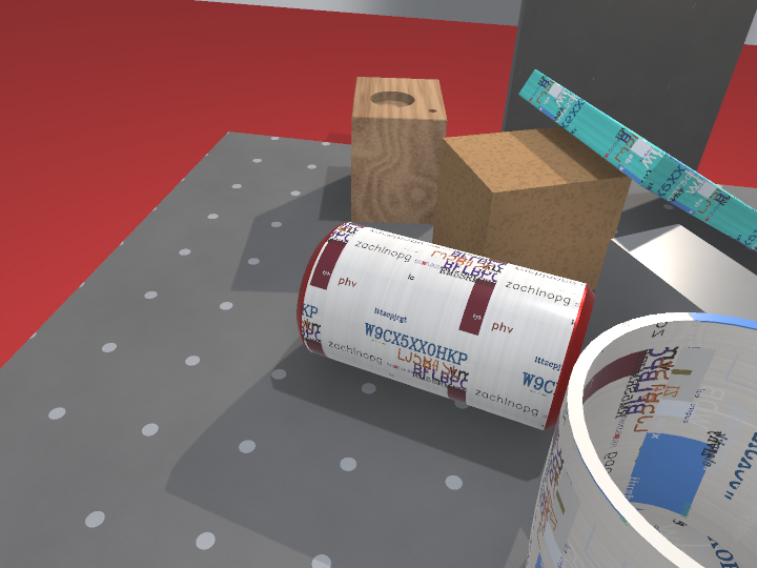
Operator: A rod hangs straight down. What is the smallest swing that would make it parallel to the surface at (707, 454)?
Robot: 4°
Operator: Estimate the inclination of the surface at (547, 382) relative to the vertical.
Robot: 20°
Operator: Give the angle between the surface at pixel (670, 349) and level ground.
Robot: 90°
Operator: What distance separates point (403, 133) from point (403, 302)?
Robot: 15.8 centimetres
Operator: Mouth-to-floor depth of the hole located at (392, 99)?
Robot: 0.6 centimetres
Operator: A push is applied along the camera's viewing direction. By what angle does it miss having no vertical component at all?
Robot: 37°
